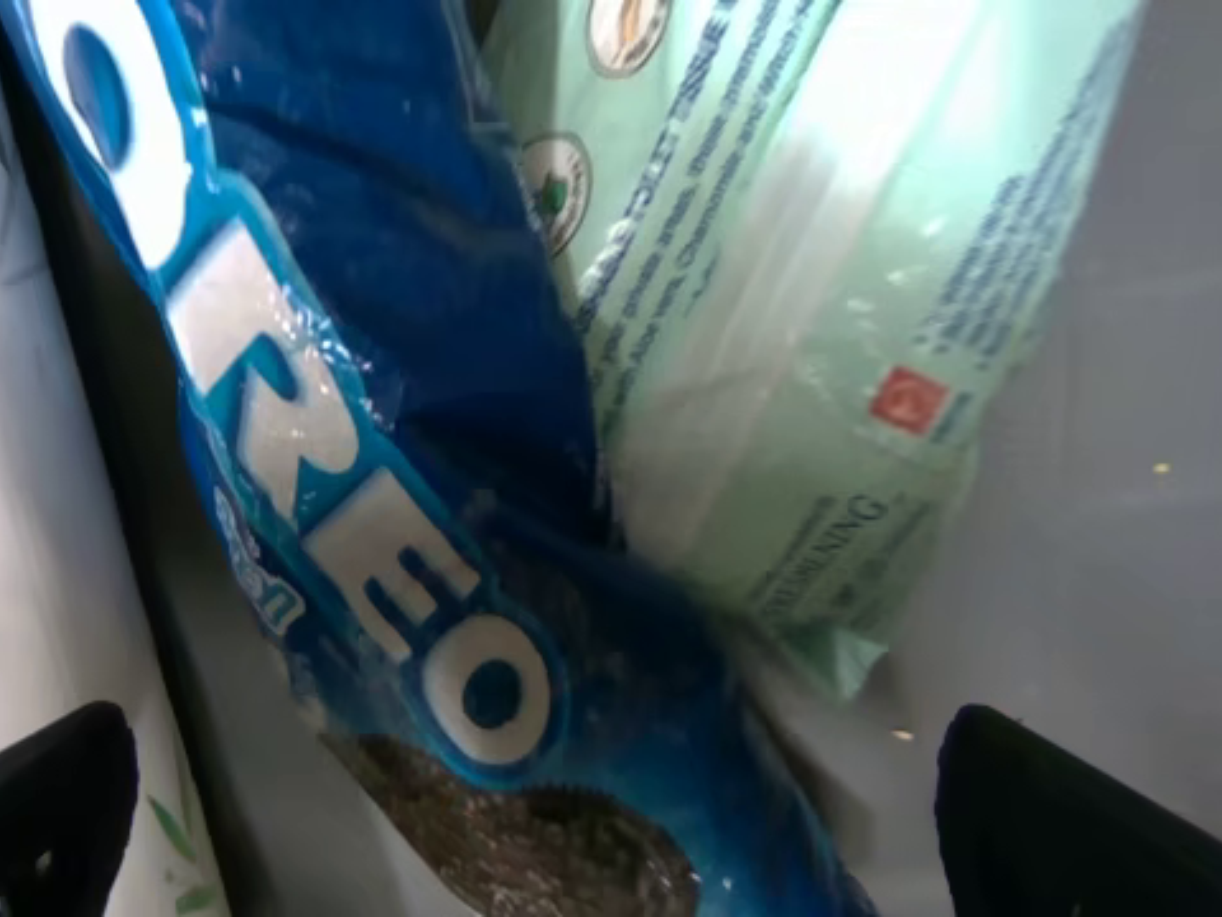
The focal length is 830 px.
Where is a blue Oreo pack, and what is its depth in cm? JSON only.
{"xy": [281, 128], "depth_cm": 6.7}
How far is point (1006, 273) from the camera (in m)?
0.075
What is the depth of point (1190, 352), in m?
0.115
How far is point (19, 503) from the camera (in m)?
0.101
